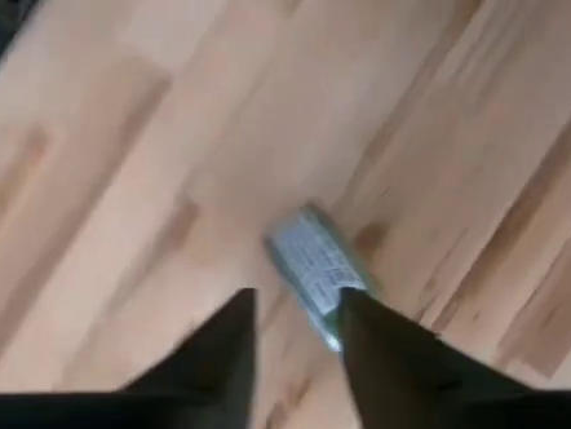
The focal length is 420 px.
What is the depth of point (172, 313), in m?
0.27
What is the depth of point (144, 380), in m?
0.06
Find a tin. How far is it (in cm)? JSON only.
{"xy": [314, 274], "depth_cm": 25.7}
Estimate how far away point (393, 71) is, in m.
0.27
